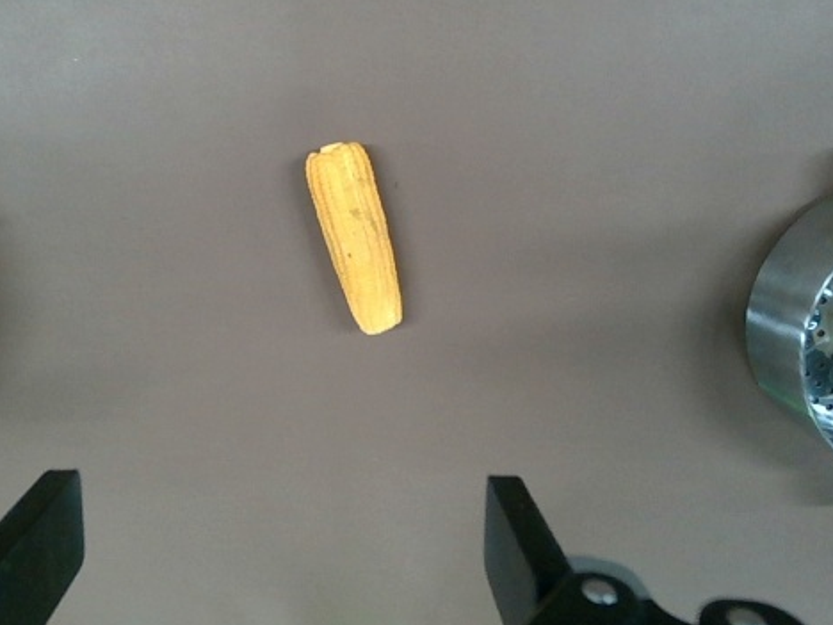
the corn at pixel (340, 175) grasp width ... 0.05 m
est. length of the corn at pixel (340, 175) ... 0.15 m
